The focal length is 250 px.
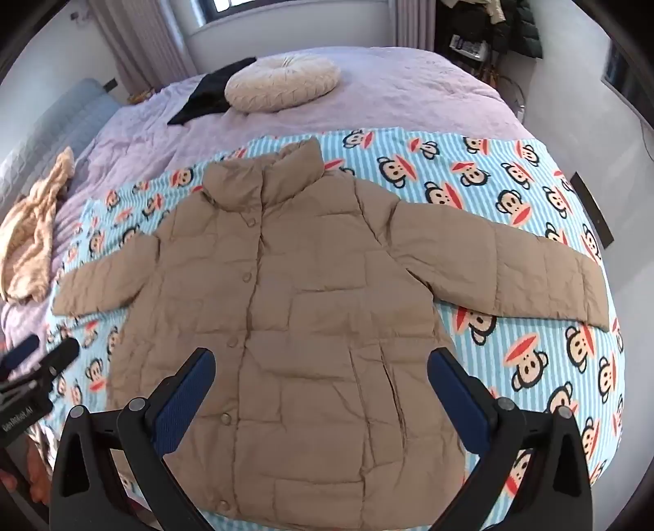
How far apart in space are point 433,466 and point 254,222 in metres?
0.45

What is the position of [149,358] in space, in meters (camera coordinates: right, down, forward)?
(-0.274, 0.129, 0.318)

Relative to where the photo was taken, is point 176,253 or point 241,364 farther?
point 176,253

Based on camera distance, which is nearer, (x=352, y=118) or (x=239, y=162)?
(x=239, y=162)

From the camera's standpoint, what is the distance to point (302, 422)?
25.1 cm

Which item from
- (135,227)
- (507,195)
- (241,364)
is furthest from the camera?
(135,227)

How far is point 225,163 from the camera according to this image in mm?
441

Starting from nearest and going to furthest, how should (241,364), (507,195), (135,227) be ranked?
(241,364) → (507,195) → (135,227)

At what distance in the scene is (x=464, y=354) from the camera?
28.8 cm

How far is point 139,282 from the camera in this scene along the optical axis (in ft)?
1.28

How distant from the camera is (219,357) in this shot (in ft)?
1.00

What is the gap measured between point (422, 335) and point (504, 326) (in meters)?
0.14

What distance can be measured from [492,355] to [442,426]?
125 millimetres

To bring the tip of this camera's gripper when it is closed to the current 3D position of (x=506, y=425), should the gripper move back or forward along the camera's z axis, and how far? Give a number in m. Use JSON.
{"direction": "back", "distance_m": 0.077}

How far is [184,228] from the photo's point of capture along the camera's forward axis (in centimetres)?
42.1

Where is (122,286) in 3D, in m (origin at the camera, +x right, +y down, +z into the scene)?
(-0.401, 0.015, 0.391)

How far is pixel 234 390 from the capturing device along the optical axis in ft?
0.92

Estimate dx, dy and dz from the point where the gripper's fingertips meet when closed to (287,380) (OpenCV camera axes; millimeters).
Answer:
(-40, 85, 149)

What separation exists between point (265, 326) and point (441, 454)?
0.28 metres

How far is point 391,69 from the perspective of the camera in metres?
0.67

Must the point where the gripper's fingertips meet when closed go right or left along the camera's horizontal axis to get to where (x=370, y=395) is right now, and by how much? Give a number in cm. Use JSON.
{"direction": "right", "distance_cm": 5.6}

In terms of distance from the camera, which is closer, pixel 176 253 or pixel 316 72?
pixel 176 253

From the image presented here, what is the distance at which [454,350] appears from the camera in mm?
271

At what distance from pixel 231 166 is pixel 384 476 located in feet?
1.80

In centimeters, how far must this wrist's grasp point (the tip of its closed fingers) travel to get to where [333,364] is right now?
16.8

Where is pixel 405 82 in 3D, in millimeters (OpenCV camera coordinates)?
(285, -661, 614)

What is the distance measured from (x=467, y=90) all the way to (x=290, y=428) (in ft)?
3.38
